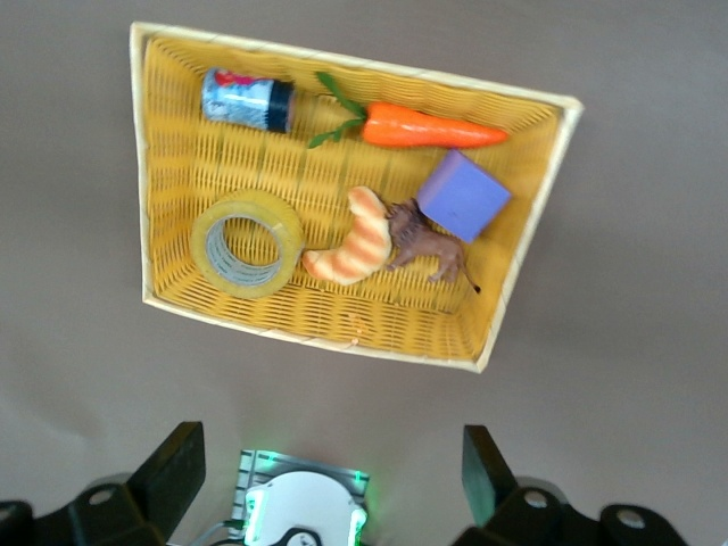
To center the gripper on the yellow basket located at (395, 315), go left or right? right
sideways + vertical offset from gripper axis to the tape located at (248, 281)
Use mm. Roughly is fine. left: 117 / up: 15
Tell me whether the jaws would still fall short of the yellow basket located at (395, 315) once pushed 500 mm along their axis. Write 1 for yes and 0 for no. 0
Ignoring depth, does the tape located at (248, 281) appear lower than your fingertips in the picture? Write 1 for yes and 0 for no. 0
